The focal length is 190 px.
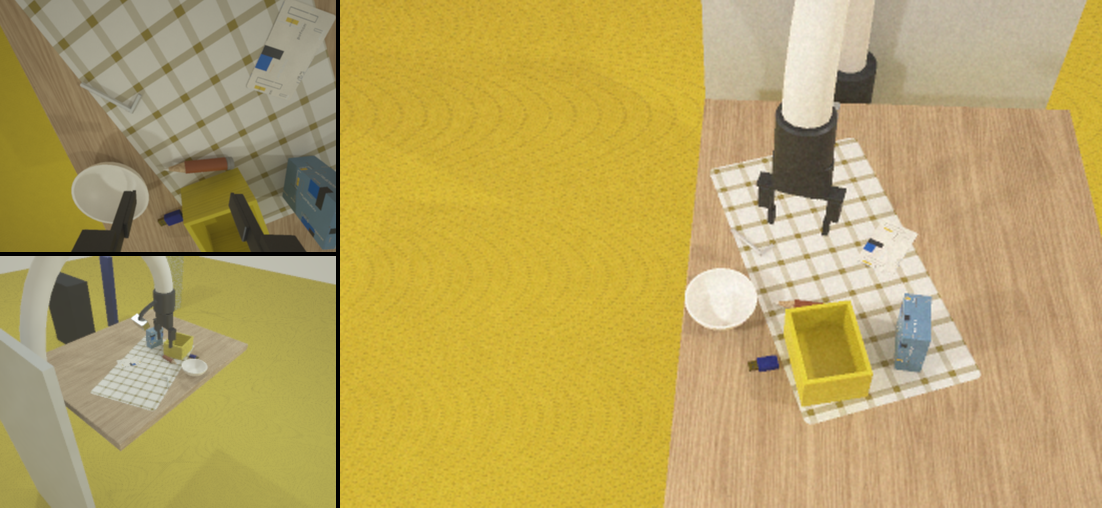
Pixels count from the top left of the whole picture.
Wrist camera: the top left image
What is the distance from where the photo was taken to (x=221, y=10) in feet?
0.57

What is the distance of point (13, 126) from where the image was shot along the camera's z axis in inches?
40.48

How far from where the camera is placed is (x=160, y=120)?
0.22 m

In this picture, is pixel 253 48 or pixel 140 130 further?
pixel 140 130

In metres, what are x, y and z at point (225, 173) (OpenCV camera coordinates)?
(0.076, 0.063, 0.245)

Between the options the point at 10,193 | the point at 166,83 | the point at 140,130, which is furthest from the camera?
the point at 10,193

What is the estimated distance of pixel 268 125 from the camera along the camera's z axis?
0.725 ft

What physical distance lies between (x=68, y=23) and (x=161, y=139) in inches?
6.06

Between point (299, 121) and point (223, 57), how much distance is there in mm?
122

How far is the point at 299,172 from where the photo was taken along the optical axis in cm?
21.9

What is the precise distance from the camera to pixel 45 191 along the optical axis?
1.21 m

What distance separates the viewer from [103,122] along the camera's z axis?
219 mm

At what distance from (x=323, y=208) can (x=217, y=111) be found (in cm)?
14.5

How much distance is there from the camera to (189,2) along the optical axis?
6.76 inches

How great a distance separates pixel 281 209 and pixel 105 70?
0.31 meters

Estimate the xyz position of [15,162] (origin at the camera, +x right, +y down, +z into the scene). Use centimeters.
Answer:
(-92.3, 22.2, 112.2)

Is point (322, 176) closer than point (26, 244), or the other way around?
point (322, 176)
